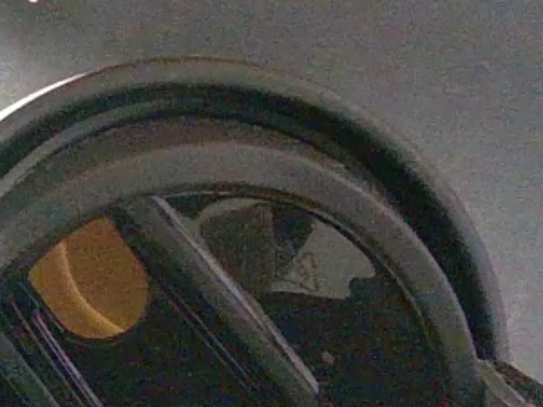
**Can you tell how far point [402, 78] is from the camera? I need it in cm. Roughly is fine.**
22 cm

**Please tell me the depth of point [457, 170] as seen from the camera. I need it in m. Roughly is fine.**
0.23 m

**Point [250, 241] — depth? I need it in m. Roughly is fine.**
0.09 m

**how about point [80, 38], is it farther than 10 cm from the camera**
yep

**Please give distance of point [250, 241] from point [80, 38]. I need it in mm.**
139 mm

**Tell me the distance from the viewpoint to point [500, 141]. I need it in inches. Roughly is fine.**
9 in

